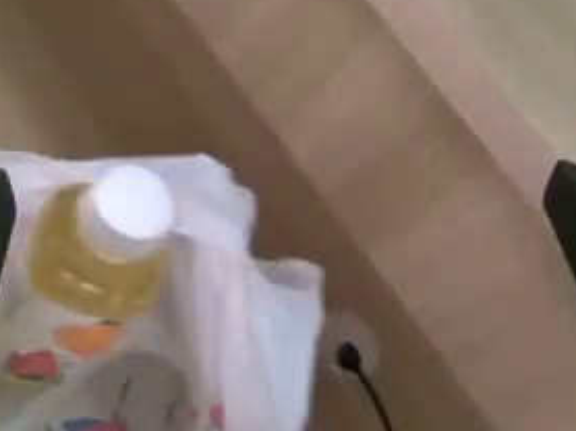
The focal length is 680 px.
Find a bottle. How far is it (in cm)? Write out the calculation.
Location: (94, 274)
Endpoints: (27, 255), (156, 299)
Apparent size = sqrt((156 - 27)^2 + (299 - 255)^2) = 136 px
Real size: about 6.1 cm
Depth = focal length * real size / apparent size = 680 * 6.1 / 136 = 30.5 cm
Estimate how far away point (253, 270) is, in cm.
34.5
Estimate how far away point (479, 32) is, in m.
0.314
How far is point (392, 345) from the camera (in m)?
0.576
